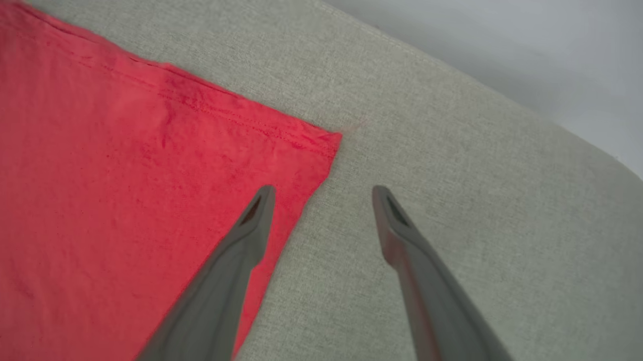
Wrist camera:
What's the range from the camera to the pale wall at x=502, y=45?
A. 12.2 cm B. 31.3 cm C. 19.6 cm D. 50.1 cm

B

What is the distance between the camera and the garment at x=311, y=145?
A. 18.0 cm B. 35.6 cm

A

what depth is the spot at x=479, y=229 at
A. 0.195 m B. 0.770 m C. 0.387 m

A

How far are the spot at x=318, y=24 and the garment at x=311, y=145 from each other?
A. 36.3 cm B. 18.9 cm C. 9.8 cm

C

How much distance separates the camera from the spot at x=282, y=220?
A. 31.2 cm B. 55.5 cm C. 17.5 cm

C

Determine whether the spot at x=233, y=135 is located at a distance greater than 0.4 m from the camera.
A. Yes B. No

B

